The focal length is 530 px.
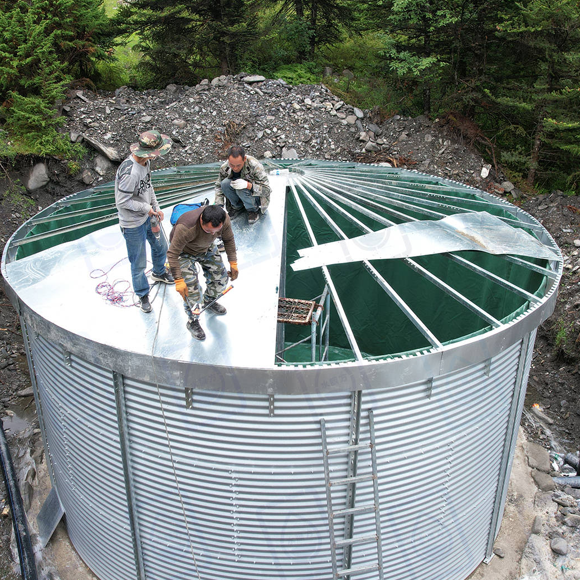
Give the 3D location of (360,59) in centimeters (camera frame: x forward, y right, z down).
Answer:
(2572, 335, -1104)

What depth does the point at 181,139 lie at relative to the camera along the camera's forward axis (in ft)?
64.8

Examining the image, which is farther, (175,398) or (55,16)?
(55,16)

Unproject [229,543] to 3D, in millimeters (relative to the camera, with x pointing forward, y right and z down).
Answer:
(6909, -803, 3381)

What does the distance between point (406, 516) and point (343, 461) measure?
146 centimetres

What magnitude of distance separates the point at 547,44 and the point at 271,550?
17139mm

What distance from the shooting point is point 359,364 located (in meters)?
5.96

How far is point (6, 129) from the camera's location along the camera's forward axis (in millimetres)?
18417

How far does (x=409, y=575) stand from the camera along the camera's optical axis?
760cm

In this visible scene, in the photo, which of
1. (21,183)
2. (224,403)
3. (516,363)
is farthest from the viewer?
(21,183)

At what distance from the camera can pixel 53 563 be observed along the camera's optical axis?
8.81 metres

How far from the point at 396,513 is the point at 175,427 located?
320 cm

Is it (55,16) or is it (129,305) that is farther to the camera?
(55,16)

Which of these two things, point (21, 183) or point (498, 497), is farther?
point (21, 183)

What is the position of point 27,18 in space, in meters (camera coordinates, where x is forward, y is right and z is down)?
(18.47, -9.15, -9.45)

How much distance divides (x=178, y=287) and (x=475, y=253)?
6158mm

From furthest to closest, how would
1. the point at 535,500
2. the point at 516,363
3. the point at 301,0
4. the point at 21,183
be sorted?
the point at 301,0 > the point at 21,183 > the point at 535,500 > the point at 516,363

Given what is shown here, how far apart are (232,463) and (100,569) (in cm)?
390

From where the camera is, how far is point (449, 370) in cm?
643

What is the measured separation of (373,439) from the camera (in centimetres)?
622

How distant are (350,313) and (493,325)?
5.60 meters

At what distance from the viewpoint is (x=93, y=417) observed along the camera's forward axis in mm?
7182

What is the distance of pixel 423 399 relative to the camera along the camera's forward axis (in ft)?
21.6
